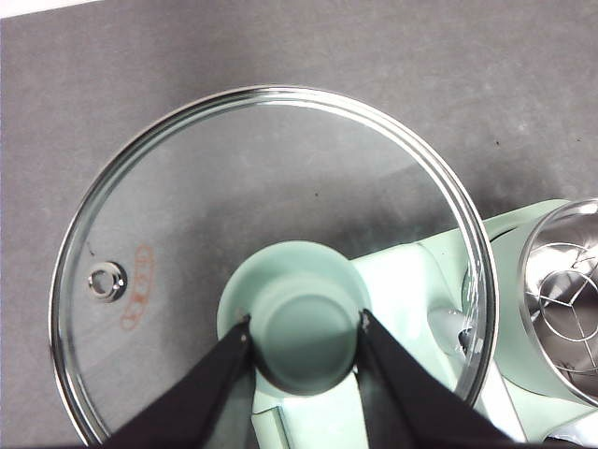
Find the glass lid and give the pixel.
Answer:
(234, 186)

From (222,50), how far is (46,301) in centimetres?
32.2

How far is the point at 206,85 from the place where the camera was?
1.558 feet

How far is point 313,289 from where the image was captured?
0.340 feet

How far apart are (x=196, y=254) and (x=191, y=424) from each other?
367 millimetres

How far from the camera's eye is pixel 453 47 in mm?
525

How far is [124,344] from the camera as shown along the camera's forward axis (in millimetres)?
399

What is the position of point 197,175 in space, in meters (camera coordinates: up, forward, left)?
(0.052, 0.448, 0.114)

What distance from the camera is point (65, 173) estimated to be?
433 millimetres

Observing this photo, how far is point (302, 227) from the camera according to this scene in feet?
1.465

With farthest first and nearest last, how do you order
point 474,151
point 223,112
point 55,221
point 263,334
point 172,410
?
point 474,151 → point 55,221 → point 223,112 → point 263,334 → point 172,410

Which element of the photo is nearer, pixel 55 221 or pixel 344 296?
pixel 344 296

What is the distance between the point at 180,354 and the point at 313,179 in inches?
8.72

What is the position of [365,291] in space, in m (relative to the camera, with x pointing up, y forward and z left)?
(-0.019, 0.121, -0.017)

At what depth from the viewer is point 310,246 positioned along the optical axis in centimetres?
11.7

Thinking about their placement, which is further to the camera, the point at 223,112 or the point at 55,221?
the point at 55,221

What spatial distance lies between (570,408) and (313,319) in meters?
0.380

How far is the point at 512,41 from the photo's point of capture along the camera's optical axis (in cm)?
53.5
